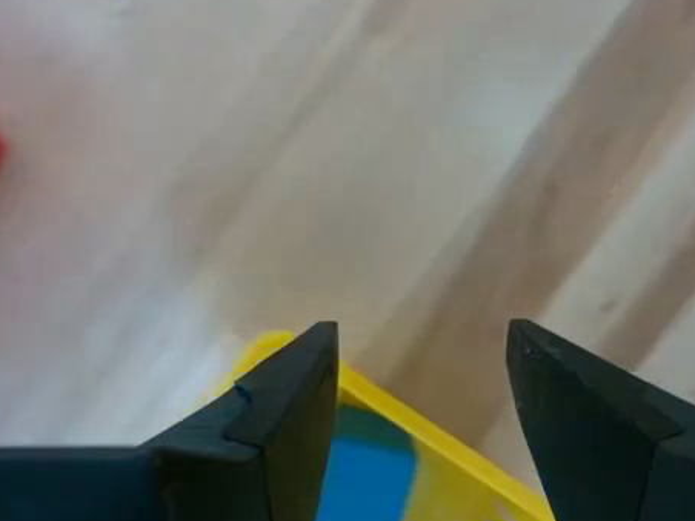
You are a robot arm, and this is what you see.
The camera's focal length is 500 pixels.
[INFO] pixel (546, 31) depth estimate: 17.1 cm
[INFO] farther of pixel (223, 5) and pixel (20, 463): pixel (223, 5)
[INFO] pixel (382, 108) depth estimate: 17.2 cm
